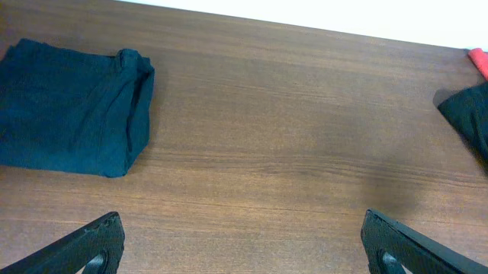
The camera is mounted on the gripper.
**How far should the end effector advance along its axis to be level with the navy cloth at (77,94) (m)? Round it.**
0.32 m

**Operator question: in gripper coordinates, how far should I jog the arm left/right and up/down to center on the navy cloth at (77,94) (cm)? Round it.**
28 cm left, then 4 cm down

